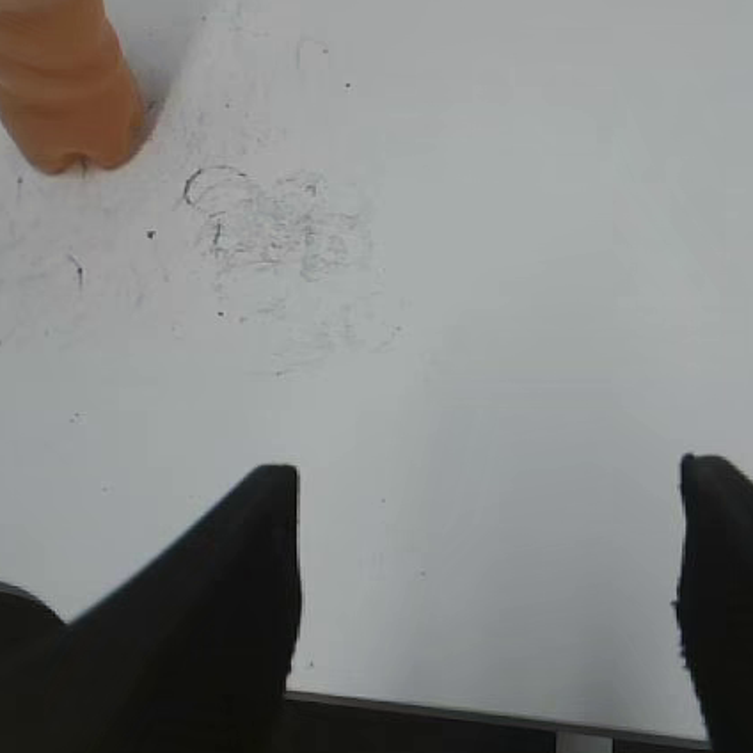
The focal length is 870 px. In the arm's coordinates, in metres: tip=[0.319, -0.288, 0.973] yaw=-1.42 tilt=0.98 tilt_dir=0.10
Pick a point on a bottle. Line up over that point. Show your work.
Bottle: pixel (31, 16)
Spot straight below the gripper: (442, 744)
Error right in the picture ~ -0.164 m
Error up in the picture ~ 0.250 m
Picture right, in the arm's axes = (cos(yaw), sin(yaw)) = (cos(-1.42), sin(-1.42)) = (0.150, -0.989)
Picture up, in the arm's axes = (-sin(yaw), cos(yaw)) = (0.989, 0.150)
Move = error right * picture right + error up * picture up = -0.164 * (0.150, -0.989) + 0.250 * (0.989, 0.150) = (0.223, 0.200) m
Goal = tip + move = (0.319, -0.288) + (0.223, 0.200) = (0.542, -0.088) m
Distance to move = sqrt(0.223**2 + 0.200**2) = 0.300 m
Lined up before moving (within 0.02 m)? 0.300 >= 0.02, so no
